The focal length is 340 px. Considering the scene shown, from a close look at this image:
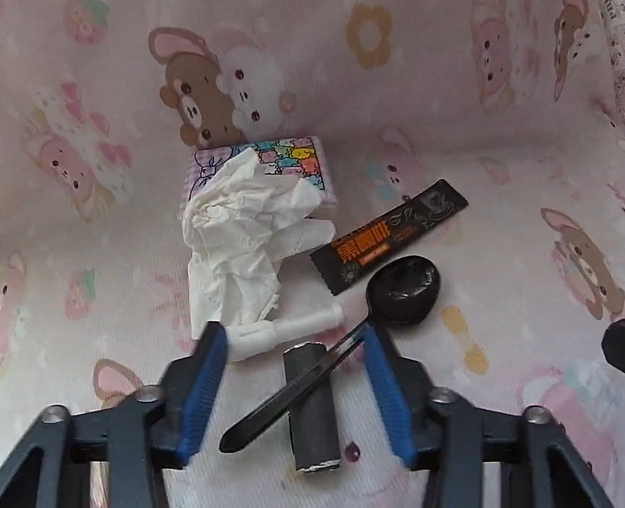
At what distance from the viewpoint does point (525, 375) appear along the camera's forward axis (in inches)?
4.88

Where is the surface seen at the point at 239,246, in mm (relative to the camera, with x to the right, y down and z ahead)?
(-30, -3, 136)

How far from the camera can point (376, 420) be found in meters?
0.119

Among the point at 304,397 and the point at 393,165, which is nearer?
the point at 304,397

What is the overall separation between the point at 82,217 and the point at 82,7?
5.14 inches

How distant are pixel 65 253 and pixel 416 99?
229mm

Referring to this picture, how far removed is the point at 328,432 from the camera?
10.8 centimetres

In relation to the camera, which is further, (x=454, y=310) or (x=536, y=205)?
(x=536, y=205)

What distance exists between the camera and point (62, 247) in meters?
0.169

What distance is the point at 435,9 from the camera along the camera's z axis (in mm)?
127

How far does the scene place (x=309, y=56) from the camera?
0.473 feet

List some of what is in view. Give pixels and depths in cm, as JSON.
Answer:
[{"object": "white rolled wrapper", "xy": [289, 328], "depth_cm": 13.4}, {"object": "chair seat", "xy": [486, 227], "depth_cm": 17.3}, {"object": "colourful tissue pack", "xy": [289, 162], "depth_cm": 16.1}, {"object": "dark grey tube", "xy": [311, 414], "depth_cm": 11.1}, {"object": "crumpled white tissue", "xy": [240, 234], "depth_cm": 13.4}, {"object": "black plastic spoon", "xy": [343, 346], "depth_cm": 12.6}]

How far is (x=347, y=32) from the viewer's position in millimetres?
136

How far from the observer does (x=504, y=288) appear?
150 millimetres

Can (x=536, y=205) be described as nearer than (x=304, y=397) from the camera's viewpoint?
No

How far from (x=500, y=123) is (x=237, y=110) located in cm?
17.1

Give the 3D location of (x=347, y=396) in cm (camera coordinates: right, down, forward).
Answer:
(1.4, 5.6, 12.5)

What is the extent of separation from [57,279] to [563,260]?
298 mm
